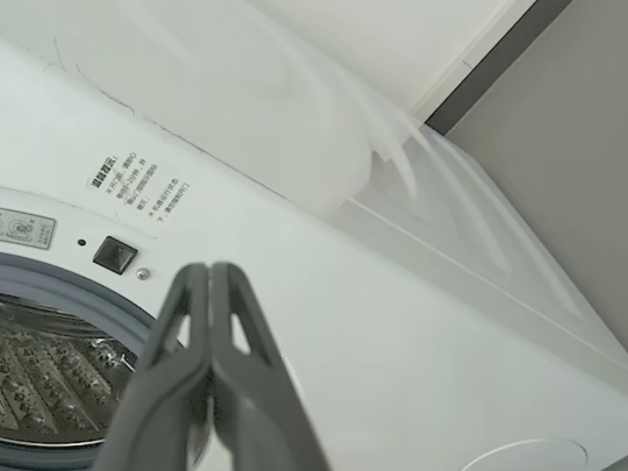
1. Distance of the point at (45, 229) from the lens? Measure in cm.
approx. 33.3 cm
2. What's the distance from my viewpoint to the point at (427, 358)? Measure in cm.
approx. 41.8 cm
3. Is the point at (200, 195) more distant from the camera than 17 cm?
yes
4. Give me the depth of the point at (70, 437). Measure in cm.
approx. 61.8 cm
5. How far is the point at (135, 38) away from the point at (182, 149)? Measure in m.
approx. 0.117 m
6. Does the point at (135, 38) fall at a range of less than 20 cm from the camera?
no
